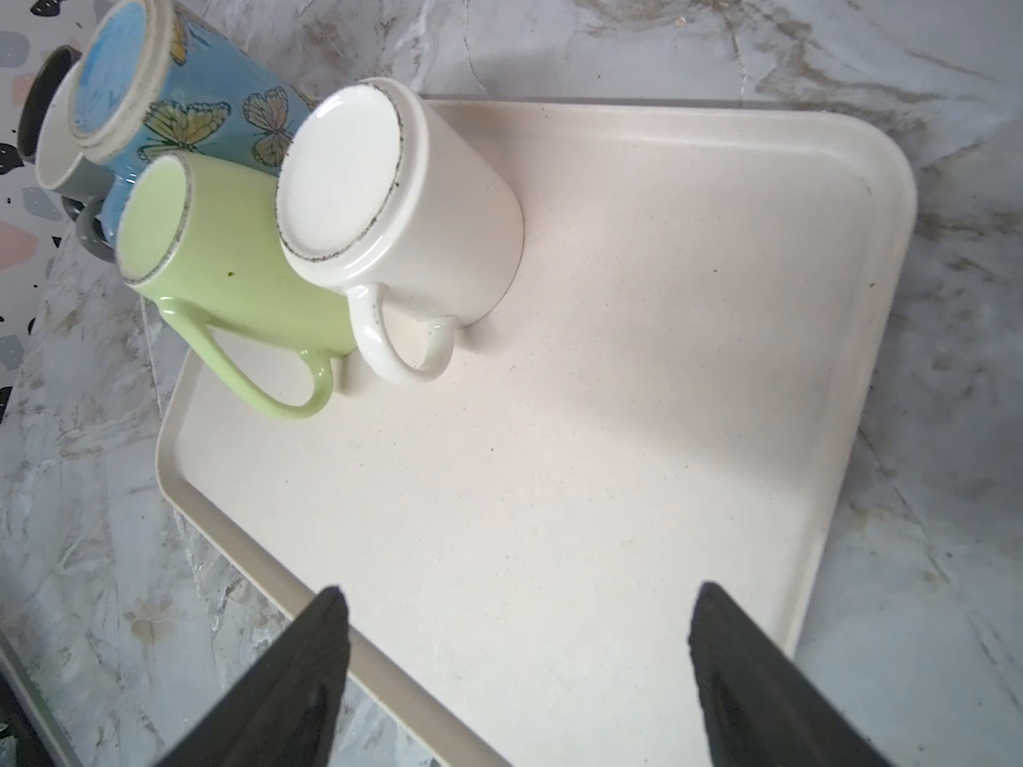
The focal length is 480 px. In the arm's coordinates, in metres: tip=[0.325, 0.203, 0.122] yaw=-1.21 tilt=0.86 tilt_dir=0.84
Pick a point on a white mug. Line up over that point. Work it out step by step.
White mug: at (400, 222)
Where the gripper would land: (649, 550)
Error right in the picture ≈ -0.062 m
Error up in the picture ≈ 0.106 m
Picture right, in the arm's axes = (cos(yaw), sin(yaw)) = (cos(-1.21), sin(-1.21)) = (0.353, -0.936)
Picture up, in the arm's axes = (-sin(yaw), cos(yaw)) = (0.936, 0.353)
Move = error right × picture right + error up × picture up = -0.062 × (0.353, -0.936) + 0.106 × (0.936, 0.353) = (0.077, 0.095) m
Goal = tip + move = (0.325, 0.203) + (0.077, 0.095) = (0.402, 0.298) m
Length of the move = √(0.077² + 0.095²) = 0.122 m
Lined up already (within 0.02 m)? 0.122 ≥ 0.02, so no
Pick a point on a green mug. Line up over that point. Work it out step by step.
Green mug: at (196, 248)
Where the gripper would land: (649, 550)
Error right in the picture ≈ -0.152 m
Error up in the picture ≈ 0.108 m
Picture right, in the arm's axes = (cos(yaw), sin(yaw)) = (cos(-1.21), sin(-1.21)) = (0.353, -0.936)
Picture up, in the arm's axes = (-sin(yaw), cos(yaw)) = (0.936, 0.353)
Move = error right × picture right + error up × picture up = -0.152 × (0.353, -0.936) + 0.108 × (0.936, 0.353) = (0.047, 0.180) m
Goal = tip + move = (0.325, 0.203) + (0.047, 0.180) = (0.372, 0.383) m
Length of the move = √(0.047² + 0.180²) = 0.186 m
Lined up already (within 0.02 m)? 0.186 ≥ 0.02, so no
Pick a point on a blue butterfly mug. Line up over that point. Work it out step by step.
Blue butterfly mug: at (169, 91)
Where the gripper would land: (649, 550)
Error right in the picture ≈ -0.176 m
Error up in the picture ≈ 0.180 m
Picture right, in the arm's axes = (cos(yaw), sin(yaw)) = (cos(-1.21), sin(-1.21)) = (0.353, -0.936)
Picture up, in the arm's axes = (-sin(yaw), cos(yaw)) = (0.936, 0.353)
Move = error right × picture right + error up × picture up = -0.176 × (0.353, -0.936) + 0.180 × (0.936, 0.353) = (0.106, 0.228) m
Goal = tip + move = (0.325, 0.203) + (0.106, 0.228) = (0.431, 0.431) m
Length of the move = √(0.106² + 0.228²) = 0.251 m
Lined up already (within 0.02 m)? 0.251 ≥ 0.02, so no
